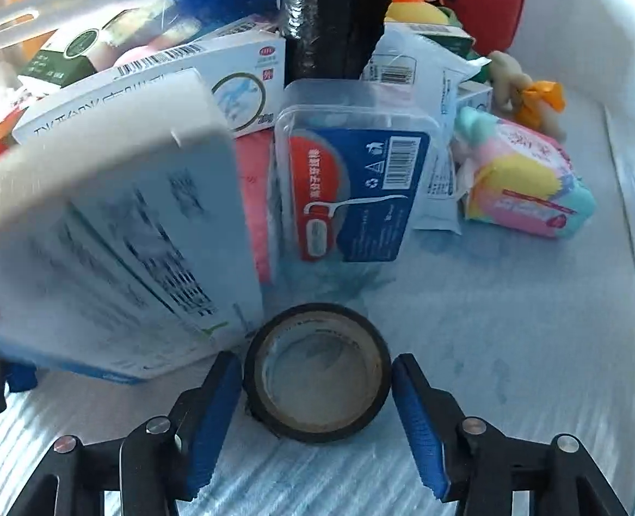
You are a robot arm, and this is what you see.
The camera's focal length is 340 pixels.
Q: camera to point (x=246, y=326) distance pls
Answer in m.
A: 0.123 metres
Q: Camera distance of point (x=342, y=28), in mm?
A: 102 millimetres
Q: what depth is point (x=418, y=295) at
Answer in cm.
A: 14.8 centimetres
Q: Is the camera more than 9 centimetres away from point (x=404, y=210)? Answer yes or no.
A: yes
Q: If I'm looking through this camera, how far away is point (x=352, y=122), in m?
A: 0.096 metres
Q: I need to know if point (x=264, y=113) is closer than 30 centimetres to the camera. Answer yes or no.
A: yes
